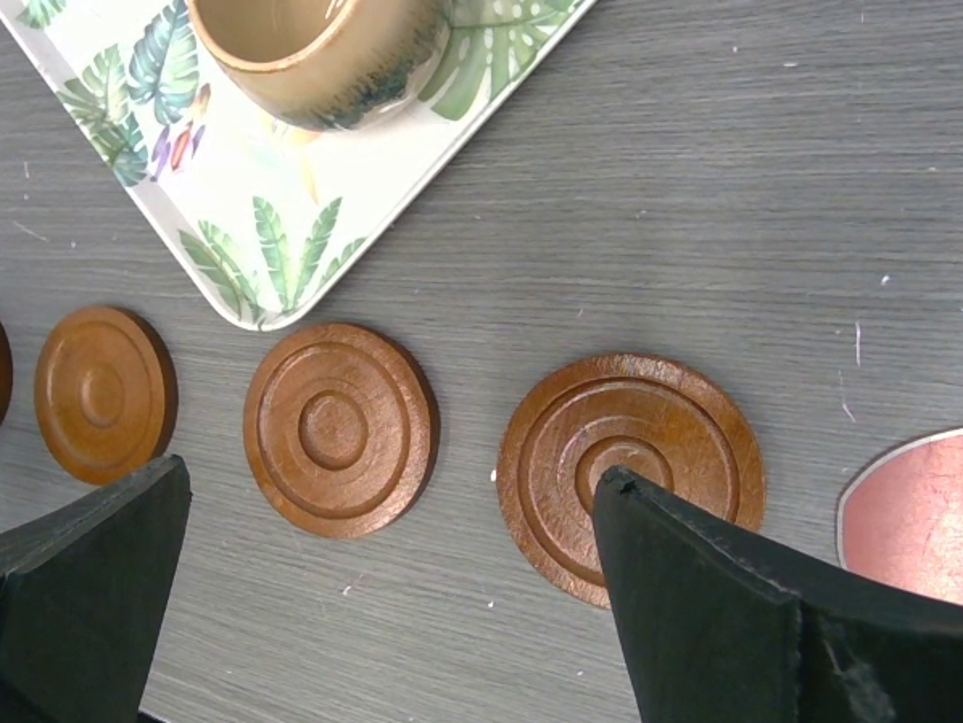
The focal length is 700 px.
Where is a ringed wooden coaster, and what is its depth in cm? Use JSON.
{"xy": [624, 409], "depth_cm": 29.2}
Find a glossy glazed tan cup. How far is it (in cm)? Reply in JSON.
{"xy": [330, 60], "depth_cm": 25.5}
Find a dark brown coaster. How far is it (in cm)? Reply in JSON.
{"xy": [103, 374], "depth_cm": 42.4}
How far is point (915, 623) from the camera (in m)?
0.064
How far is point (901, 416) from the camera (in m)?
0.258
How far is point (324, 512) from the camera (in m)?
0.358
